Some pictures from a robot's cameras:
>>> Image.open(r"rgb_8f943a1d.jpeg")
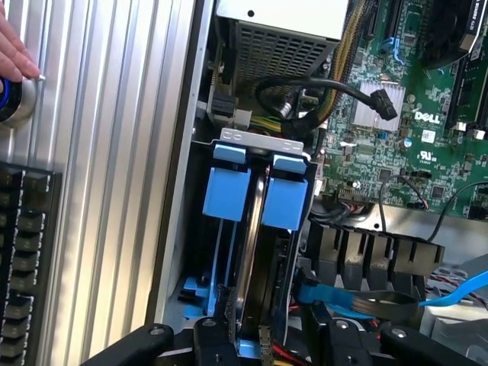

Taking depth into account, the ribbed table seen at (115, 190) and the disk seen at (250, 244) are 20 centimeters apart.
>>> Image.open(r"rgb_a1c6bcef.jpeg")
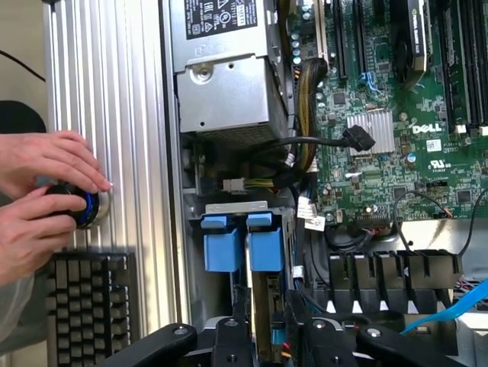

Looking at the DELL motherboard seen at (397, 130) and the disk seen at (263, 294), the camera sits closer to the disk.
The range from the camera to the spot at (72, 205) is 35 centimeters.
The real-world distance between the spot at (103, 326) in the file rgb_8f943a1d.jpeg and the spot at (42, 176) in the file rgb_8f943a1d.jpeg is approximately 17 centimeters.
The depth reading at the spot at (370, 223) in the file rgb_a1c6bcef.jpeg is 31 centimeters.
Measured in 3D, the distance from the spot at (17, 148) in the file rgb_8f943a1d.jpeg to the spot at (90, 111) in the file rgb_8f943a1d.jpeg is 9 centimeters.
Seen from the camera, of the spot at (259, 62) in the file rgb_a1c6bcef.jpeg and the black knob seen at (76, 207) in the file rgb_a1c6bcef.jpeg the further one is the black knob seen at (76, 207) in the file rgb_a1c6bcef.jpeg.
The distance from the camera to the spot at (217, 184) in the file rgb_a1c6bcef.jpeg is 23 centimeters.
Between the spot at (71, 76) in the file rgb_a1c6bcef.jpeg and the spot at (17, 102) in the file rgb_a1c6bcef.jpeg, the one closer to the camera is the spot at (71, 76) in the file rgb_a1c6bcef.jpeg.
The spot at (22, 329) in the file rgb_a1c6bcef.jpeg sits 48 centimeters from the camera.
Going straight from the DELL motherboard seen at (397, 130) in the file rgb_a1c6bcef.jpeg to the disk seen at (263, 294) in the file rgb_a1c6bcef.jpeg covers 22 centimeters.
